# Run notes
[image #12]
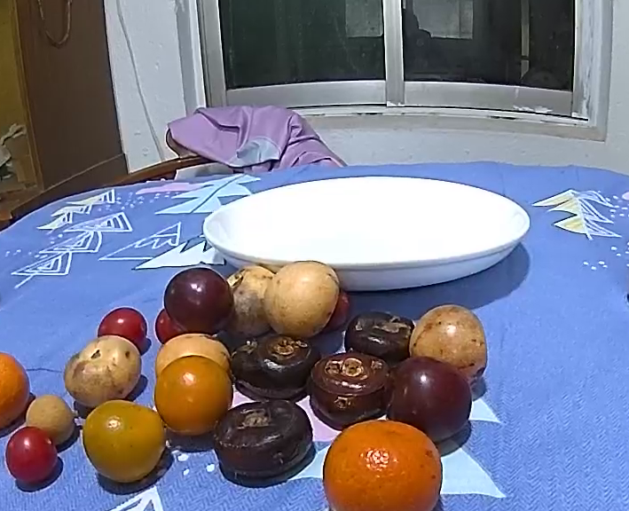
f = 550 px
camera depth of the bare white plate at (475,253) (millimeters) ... 332
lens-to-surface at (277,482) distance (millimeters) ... 220
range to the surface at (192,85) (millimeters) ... 1581
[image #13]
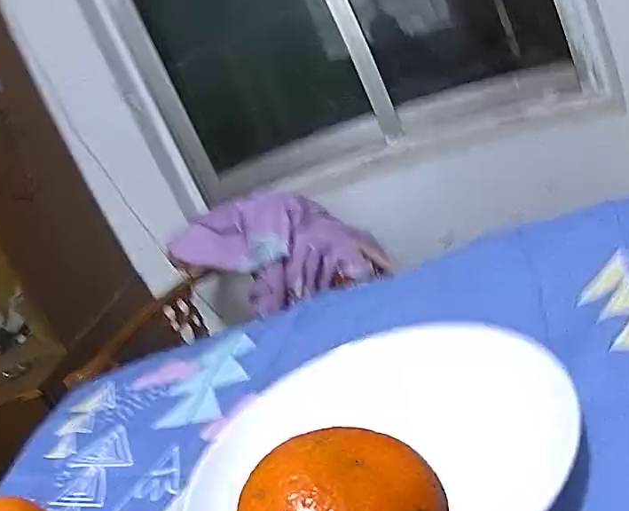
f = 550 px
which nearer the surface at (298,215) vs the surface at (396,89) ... surface at (298,215)
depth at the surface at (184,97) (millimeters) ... 1523
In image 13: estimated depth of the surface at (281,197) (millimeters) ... 1148
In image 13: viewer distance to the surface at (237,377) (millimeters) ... 526
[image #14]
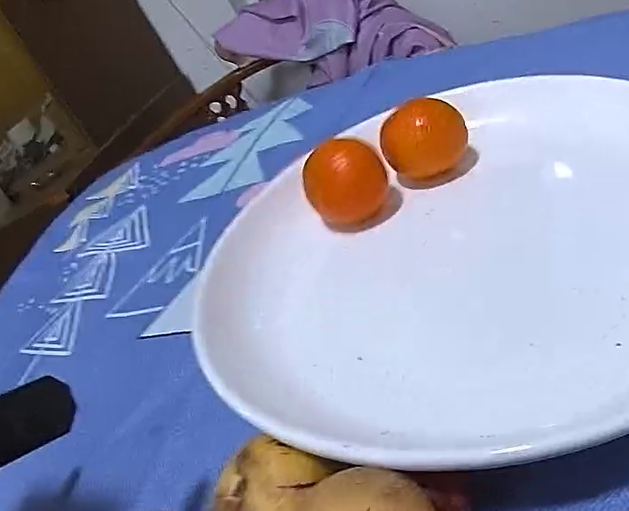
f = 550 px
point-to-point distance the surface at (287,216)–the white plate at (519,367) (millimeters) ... 159
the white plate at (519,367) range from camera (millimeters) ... 177
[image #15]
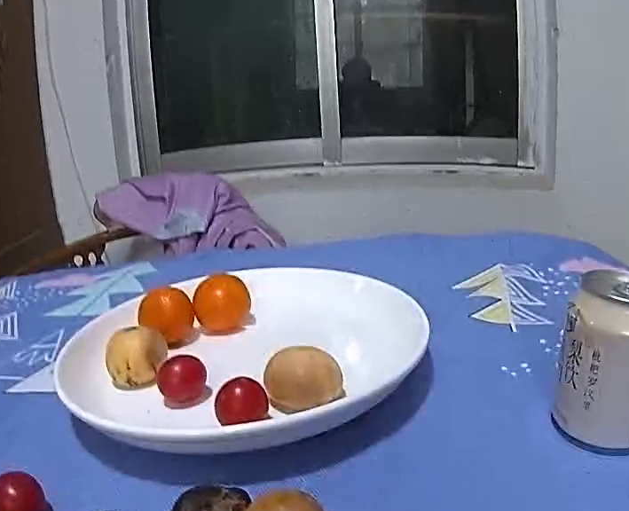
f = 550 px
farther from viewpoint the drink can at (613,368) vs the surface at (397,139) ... surface at (397,139)
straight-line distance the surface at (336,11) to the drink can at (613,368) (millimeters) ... 1392
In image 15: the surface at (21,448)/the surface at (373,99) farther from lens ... surface at (373,99)
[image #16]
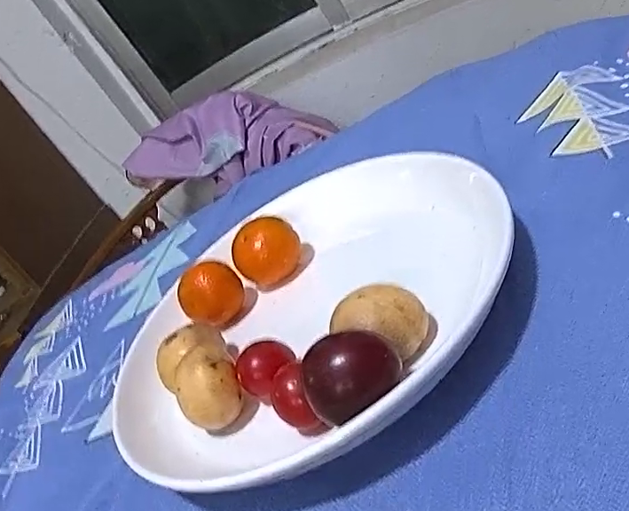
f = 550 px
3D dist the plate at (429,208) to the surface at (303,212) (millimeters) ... 102
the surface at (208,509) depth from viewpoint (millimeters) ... 250
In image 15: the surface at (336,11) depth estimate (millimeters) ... 1420
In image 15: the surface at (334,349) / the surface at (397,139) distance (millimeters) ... 1187
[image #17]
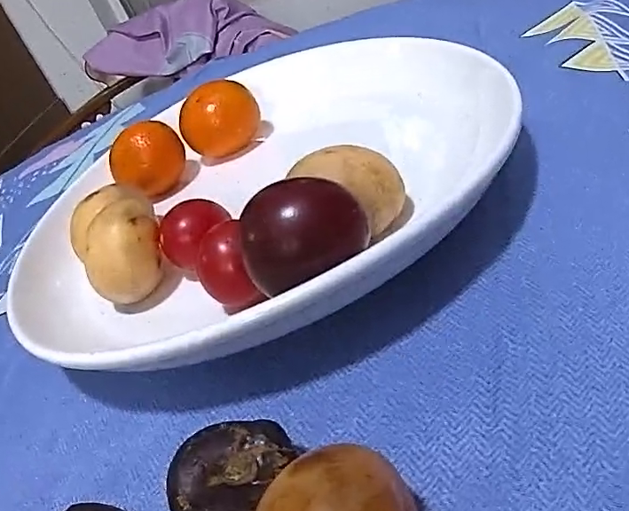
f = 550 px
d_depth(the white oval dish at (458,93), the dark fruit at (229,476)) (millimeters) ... 127
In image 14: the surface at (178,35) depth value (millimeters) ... 1362
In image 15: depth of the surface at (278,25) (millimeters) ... 1469
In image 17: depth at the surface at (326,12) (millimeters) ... 1230
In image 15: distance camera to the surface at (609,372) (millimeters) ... 247
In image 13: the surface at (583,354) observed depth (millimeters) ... 356
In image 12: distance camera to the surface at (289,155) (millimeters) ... 1217
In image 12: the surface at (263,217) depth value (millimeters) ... 502
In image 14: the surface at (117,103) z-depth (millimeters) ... 1206
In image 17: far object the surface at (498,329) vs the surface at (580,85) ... surface at (580,85)
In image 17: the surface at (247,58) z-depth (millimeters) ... 490
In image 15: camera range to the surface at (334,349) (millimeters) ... 389
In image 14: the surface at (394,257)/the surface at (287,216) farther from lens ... surface at (287,216)
